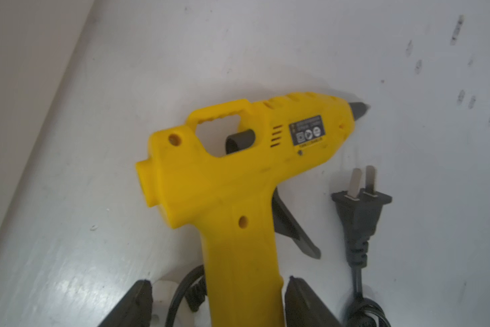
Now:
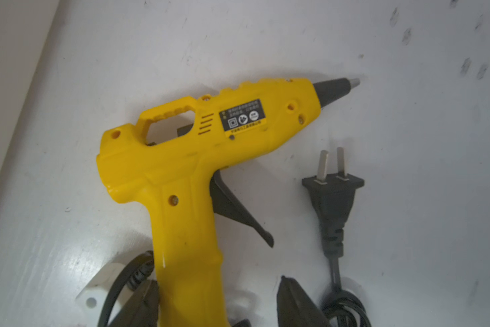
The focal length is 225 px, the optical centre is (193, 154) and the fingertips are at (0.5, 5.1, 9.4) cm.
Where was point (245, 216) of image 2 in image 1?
[298, 233]
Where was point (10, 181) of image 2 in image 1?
[24, 197]
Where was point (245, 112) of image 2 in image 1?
[310, 127]
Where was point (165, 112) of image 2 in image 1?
[218, 116]
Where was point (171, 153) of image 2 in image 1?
[244, 167]
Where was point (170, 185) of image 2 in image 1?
[240, 204]
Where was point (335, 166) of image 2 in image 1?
[363, 182]
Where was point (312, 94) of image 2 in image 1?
[352, 116]
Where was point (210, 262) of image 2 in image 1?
[275, 286]
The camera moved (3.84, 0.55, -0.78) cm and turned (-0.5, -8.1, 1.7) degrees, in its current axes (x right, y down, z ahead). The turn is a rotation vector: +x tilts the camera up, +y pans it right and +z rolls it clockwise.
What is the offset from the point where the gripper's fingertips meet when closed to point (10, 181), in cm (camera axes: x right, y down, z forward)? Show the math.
Same point in image 1: (24, 197)
Lens distortion: small
Corrected for the turn = (24, 197) rotated by (0.5, 8.1, -1.7) degrees = (71, 195)
Parallax in x = 71 - 10 = 61 px
Pixels from centre = 71 - 193 = -122 px
Depth = (focal length · move right - pixels from centre · move ahead) / parallax = (225 · 3.84 - (-122) · (-0.78)) / 61 = (864 - 95.16) / 61 = 768.84 / 61 = 12.6 cm
Right of the camera = (x - centre x) · depth / focal length = (10 - 193) · 12.6 / 225 = -10.2 cm
Down from the camera = (y - centre y) · depth / focal length = (181 - 154) · 12.6 / 225 = 1.5 cm
Offset = (right, down, depth) - fingertips = (-10.2, 1.5, 12.6) - (0.5, 5.1, 9.4) = (-10.7, -3.6, 3.2) cm
Would closing now pinch that exact spot? no
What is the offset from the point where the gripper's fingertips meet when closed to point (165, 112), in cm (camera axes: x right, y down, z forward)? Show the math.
Same point in image 1: (218, 116)
Lens distortion: small
Corrected for the turn = (218, 116) rotated by (0.5, 8.1, -1.7) degrees = (250, 112)
Parallax in x = 250 - 165 = 85 px
Pixels from centre = 250 - 193 = 57 px
Depth = (focal length · move right - pixels from centre · move ahead) / parallax = (225 · 3.84 - 57 · (-0.78)) / 85 = (864 - (-44.46)) / 85 = 908.46 / 85 = 10.7 cm
Right of the camera ≈ -1.3 cm
Down from the camera ≈ -1.8 cm
Offset = (right, down, depth) - fingertips = (-1.3, -1.8, 10.7) - (0.5, 5.1, 9.4) = (-1.8, -6.9, 1.3) cm
Would closing now pinch that exact spot? no
